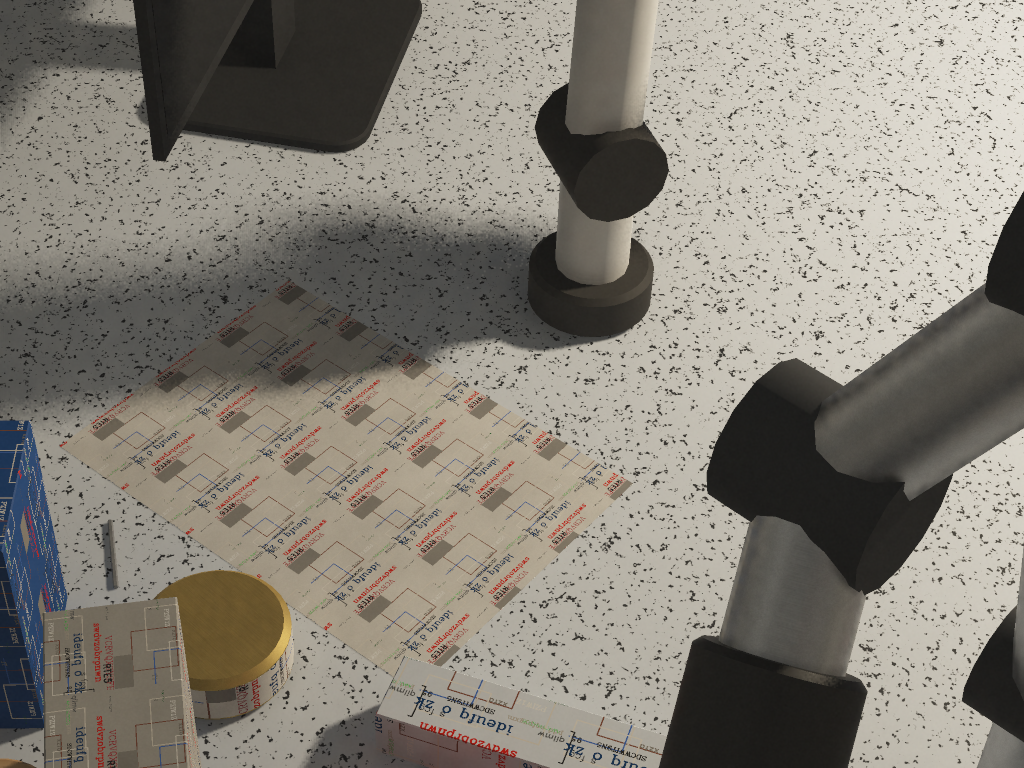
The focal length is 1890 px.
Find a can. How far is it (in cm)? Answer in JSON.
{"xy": [232, 641], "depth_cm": 104.5}
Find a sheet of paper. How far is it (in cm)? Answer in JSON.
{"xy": [349, 477], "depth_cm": 118.3}
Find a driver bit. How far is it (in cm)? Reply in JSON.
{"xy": [113, 554], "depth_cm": 112.9}
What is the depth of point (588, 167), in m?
1.18
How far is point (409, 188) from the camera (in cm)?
139.3
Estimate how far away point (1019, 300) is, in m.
0.60
